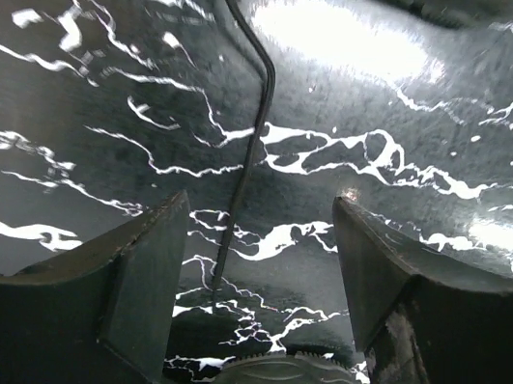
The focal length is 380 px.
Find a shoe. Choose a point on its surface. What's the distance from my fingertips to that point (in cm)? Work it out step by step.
Where the fingertips would meet: pixel (263, 204), depth ~ 14.9 cm
Shoe: pixel (299, 369), depth ~ 21.8 cm
Forward = object depth - fingertip depth = 21.8 - 14.9 = 6.9 cm
Right of the fingertips ~ 2.1 cm
Down from the fingertips ~ 10.5 cm
Distance = sqrt(forward**2 + right**2 + down**2) = sqrt(6.9**2 + 2.1**2 + 10.5**2) = 12.7 cm
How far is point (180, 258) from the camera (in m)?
0.136
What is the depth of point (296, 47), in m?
0.194
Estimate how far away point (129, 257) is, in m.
0.087
